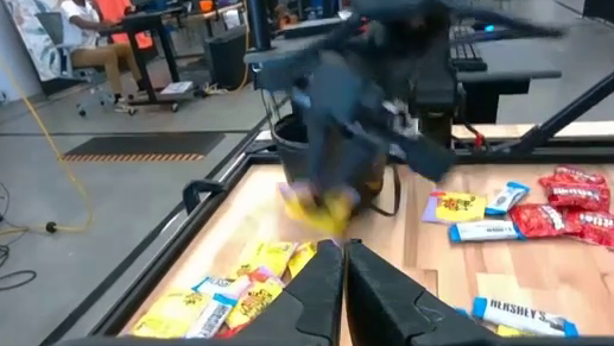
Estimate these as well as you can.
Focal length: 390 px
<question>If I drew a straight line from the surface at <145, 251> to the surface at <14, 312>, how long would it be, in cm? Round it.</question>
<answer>61 centimeters</answer>
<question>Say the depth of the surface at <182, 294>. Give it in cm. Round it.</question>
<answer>48 centimeters</answer>
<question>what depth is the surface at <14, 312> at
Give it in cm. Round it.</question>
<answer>173 centimeters</answer>
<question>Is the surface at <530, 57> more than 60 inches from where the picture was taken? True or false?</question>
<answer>false</answer>
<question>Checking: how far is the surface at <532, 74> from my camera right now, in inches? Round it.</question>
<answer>35 inches</answer>
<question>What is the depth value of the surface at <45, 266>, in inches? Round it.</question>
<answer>79 inches</answer>
